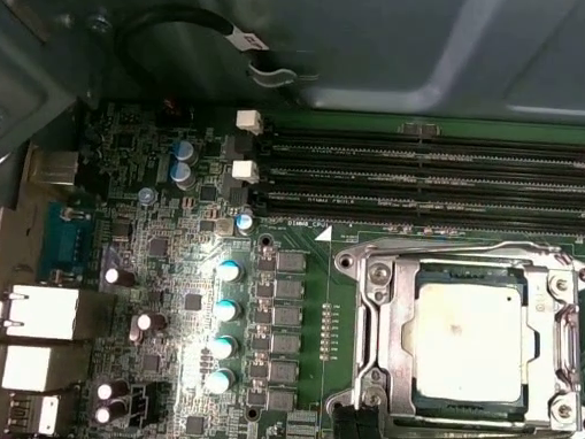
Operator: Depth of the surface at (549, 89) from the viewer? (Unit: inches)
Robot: Approx. 6.5 in.
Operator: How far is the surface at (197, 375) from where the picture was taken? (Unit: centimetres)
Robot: Approx. 17.2 cm.
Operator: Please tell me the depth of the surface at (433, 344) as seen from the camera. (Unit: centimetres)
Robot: Approx. 16.3 cm.
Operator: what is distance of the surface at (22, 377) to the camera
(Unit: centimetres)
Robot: Approx. 14.8 cm.
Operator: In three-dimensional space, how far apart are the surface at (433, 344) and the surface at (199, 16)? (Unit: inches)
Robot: Approx. 5.3 in.
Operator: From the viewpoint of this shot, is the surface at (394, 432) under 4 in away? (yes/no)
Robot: No.
